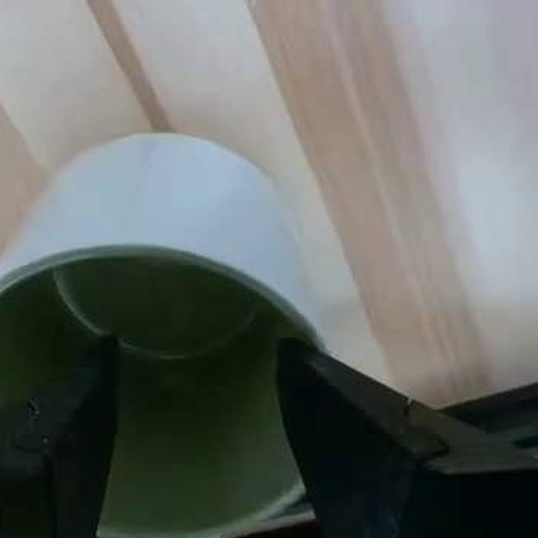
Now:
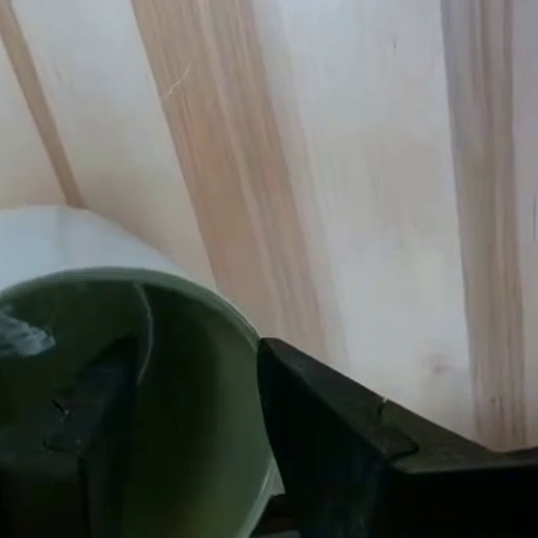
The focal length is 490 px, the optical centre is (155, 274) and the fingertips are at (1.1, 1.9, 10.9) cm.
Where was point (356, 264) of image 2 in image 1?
[479, 159]
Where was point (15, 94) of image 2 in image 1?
[93, 30]
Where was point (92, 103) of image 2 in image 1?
[174, 24]
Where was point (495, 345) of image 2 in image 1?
out of view
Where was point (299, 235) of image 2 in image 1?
[412, 136]
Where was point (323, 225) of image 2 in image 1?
[439, 120]
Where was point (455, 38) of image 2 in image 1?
out of view
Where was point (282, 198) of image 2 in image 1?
[391, 96]
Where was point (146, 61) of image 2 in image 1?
out of view
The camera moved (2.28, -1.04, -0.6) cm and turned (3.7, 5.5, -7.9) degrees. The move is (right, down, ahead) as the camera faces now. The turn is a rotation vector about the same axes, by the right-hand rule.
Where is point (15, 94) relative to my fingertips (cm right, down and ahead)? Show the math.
Match in image 1: (93, 30)
Lens distortion: small
Without the rotation = (93, 30) rotated by (-3.7, -5.5, 7.9) degrees = (79, 56)
Parallax in x = 79 - 15 = 64 px
Pixels from centre = 79 - 155 = -76 px
Depth = (focal length * move right - pixels from centre * move ahead) / parallax = (490 * 2.28 - (-76) * (-0.6)) / 64 = (1117.2 - 45.6) / 64 = 1071.6 / 64 = 16.7 cm
Right of the camera = (x - centre x) * depth / focal length = (15 - 155) * 16.7 / 490 = -4.8 cm
Down from the camera = (y - centre y) * depth / focal length = (94 - 274) * 16.7 / 490 = -6.1 cm
Offset = (right, down, depth) - fingertips = (-4.8, -6.1, 16.7) - (1.1, 1.9, 10.9) = (-5.9, -8.0, 5.8) cm
Is that point where the fingertips would close? no
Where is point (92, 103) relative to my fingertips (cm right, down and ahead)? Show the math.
Match in image 1: (174, 24)
Lens distortion: small
Without the rotation = (174, 24) rotated by (-3.7, -5.5, 7.9) degrees = (158, 65)
Parallax in x = 158 - 92 = 66 px
Pixels from centre = 158 - 155 = 3 px
Depth = (focal length * move right - pixels from centre * move ahead) / parallax = (490 * 2.28 - 3 * (-0.6)) / 66 = (1117.2 - (-1.8)) / 66 = 1119 / 66 = 17.0 cm
Right of the camera = (x - centre x) * depth / focal length = (92 - 155) * 17.0 / 490 = -2.2 cm
Down from the camera = (y - centre y) * depth / focal length = (103 - 274) * 17.0 / 490 = -5.9 cm
Offset = (right, down, depth) - fingertips = (-2.2, -5.9, 17.0) - (1.1, 1.9, 10.9) = (-3.3, -7.8, 6.1) cm
Is that point where the fingertips would close? no
